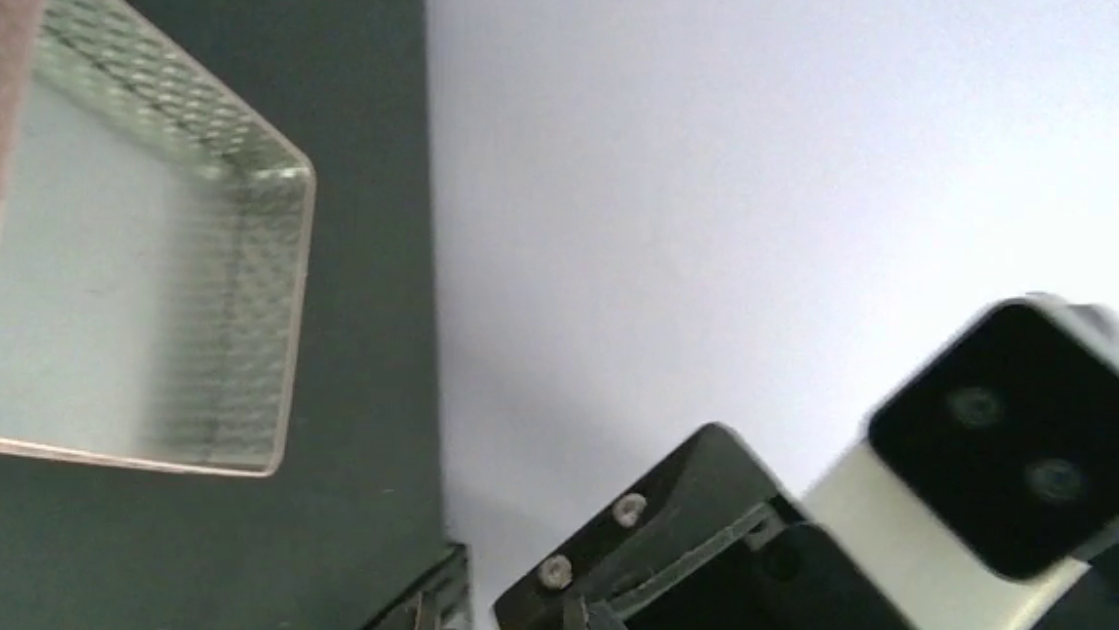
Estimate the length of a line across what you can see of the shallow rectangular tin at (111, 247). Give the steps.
Physical span ≈ 18.6 cm
Opposite edges: (85, 460), (140, 17)
Apparent span = √((140 − 85)² + (460 − 17)²) = 446 px
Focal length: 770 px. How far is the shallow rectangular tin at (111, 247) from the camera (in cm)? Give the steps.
Distance from the camera = focal length × physical span ÷ apparent span = 770 × 18.6 ÷ 446 = 32.1 cm
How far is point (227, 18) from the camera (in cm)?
41.7
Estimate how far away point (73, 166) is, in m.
0.32
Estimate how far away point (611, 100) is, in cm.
68.7
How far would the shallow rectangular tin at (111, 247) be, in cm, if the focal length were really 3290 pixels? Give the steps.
Distance from the camera = focal length × physical span ÷ apparent span = 3290 × 18.6 ÷ 446 = 137.2 cm
